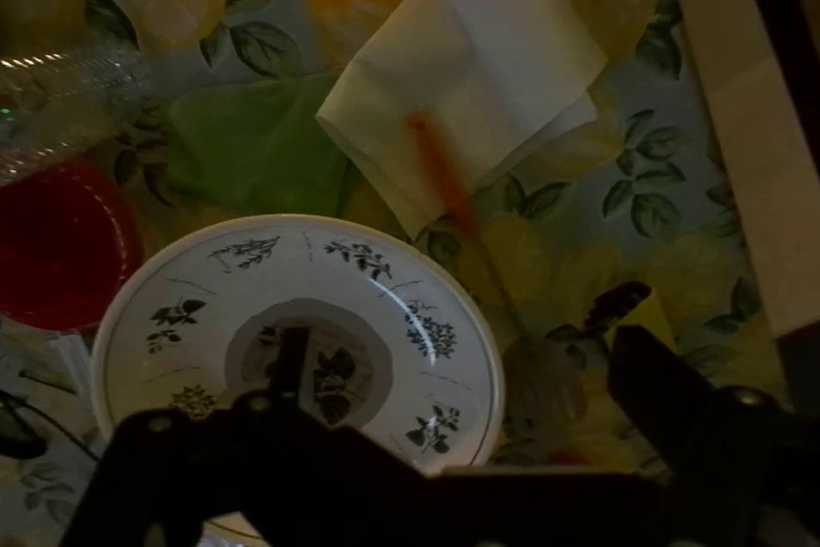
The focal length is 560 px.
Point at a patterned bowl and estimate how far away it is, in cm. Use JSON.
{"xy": [296, 261], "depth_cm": 43.5}
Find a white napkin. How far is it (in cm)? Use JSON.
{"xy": [524, 53], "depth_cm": 38.3}
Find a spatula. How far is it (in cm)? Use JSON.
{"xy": [442, 173], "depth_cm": 41.8}
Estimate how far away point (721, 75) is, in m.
0.400
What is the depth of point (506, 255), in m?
0.457
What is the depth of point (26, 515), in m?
0.608
